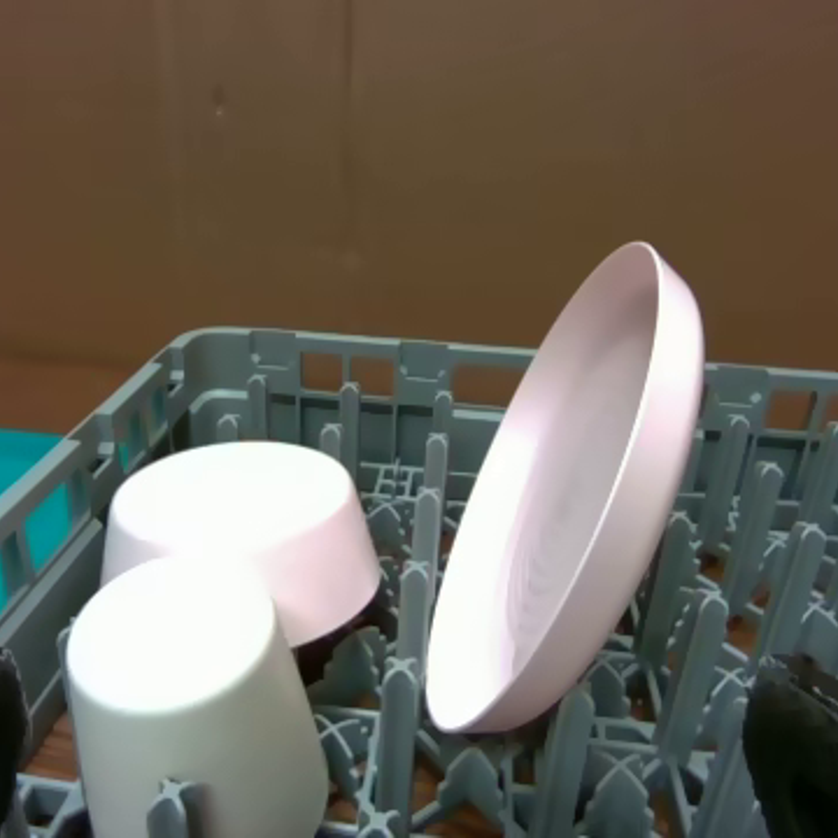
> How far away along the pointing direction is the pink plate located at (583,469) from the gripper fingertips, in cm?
20.4 centimetres
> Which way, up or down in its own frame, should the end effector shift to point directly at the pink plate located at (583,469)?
Down
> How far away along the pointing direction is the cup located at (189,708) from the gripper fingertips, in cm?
7.0 centimetres
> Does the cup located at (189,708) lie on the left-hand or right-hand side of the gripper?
Left
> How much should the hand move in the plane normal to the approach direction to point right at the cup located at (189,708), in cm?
4.9 centimetres to the left / 7.5 centimetres down
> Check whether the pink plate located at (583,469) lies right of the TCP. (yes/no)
Yes
